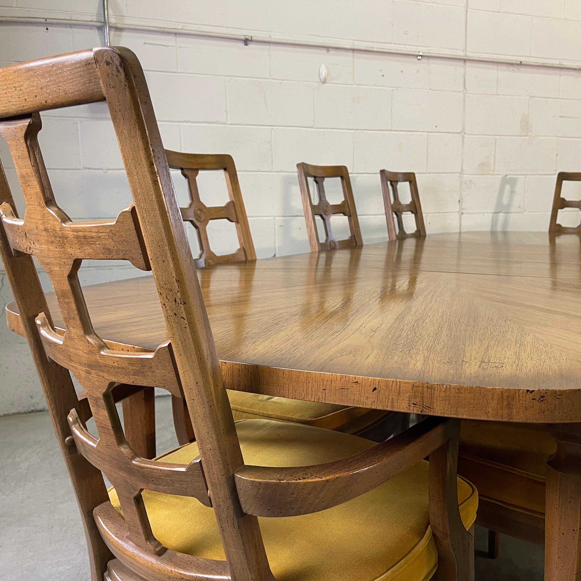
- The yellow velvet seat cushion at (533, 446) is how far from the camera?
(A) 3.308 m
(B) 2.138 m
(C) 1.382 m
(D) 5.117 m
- C
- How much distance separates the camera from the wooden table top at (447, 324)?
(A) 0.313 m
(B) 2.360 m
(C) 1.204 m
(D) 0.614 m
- C
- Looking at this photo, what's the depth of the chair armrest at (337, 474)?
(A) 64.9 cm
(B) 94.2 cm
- B
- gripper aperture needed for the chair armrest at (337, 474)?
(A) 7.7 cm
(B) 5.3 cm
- B
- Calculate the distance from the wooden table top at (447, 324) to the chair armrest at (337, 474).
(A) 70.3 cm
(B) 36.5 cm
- B
